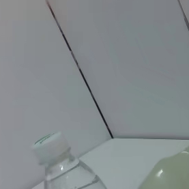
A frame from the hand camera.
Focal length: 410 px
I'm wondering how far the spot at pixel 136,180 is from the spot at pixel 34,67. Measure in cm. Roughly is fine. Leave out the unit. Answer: 38
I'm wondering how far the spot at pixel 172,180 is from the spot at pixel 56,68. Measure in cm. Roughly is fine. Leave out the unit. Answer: 50
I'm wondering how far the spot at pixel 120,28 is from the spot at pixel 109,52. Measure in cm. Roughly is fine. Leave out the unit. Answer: 8
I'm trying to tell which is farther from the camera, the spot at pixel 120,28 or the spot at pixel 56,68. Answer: spot at pixel 56,68
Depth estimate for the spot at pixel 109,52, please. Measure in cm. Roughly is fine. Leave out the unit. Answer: 84
